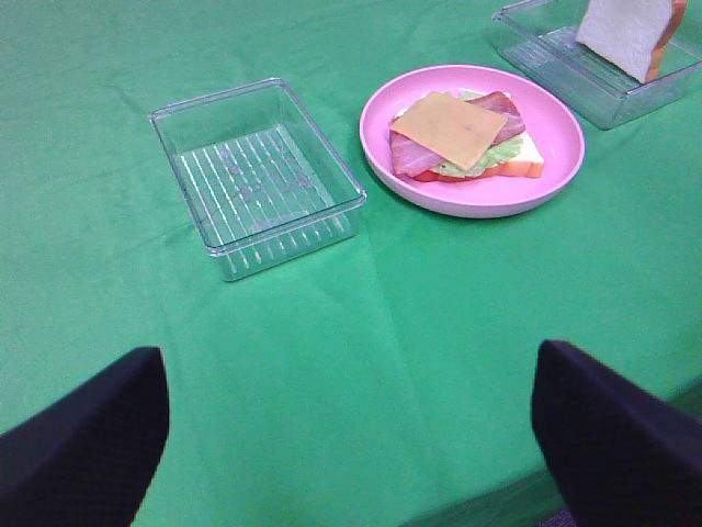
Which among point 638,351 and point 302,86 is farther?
point 302,86

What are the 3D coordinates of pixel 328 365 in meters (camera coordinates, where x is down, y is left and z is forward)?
(0.091, 0.015, 0.392)

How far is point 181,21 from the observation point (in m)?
0.706

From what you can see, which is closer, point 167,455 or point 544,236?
point 167,455

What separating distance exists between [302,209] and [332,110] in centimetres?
15.1

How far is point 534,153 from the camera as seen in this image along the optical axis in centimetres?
50.9

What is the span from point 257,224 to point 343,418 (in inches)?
7.49

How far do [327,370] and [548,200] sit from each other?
0.867 ft

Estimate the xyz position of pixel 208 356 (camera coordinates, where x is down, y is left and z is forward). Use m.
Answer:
(0.085, 0.102, 0.396)

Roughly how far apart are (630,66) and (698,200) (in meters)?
0.199

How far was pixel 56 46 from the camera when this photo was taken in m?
0.665

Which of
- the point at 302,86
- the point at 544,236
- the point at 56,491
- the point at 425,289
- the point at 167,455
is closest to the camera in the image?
the point at 56,491

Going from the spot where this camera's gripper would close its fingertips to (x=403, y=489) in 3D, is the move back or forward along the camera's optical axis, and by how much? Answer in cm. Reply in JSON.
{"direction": "forward", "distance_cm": 21.8}

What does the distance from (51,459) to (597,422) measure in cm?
8.7

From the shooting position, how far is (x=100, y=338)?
40.6 centimetres

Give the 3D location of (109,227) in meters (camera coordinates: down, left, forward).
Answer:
(-0.010, 0.209, 0.476)

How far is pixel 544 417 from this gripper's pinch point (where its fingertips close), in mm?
42

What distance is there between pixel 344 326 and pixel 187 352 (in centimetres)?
11.8

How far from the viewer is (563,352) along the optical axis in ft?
0.359

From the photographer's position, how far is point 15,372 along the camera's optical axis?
38.8 cm

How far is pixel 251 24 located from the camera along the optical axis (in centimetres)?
70.3

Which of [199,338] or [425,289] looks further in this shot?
[425,289]

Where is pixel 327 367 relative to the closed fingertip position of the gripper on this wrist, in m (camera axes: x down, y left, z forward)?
(0.060, 0.015, 0.270)

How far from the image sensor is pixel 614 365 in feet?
1.297

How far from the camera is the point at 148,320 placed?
1.364 ft

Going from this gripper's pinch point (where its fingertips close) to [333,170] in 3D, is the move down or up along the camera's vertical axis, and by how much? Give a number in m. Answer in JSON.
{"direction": "up", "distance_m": 0.092}

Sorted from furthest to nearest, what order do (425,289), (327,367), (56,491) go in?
1. (425,289)
2. (327,367)
3. (56,491)
